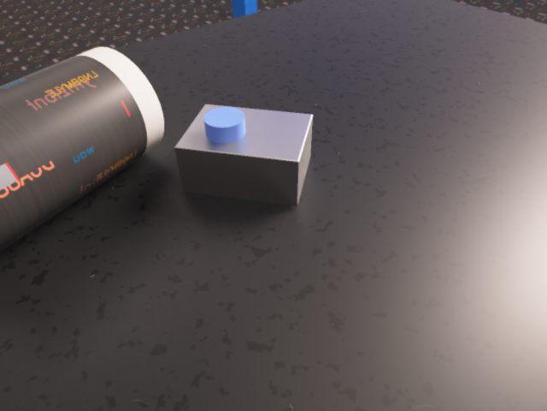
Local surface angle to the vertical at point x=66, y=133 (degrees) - 29 degrees
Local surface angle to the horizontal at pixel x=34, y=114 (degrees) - 35 degrees
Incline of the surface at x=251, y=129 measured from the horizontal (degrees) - 0 degrees
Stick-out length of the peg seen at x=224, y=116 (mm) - 10 millimetres
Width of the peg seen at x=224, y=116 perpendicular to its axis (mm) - 24 millimetres
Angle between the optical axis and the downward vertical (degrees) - 49 degrees
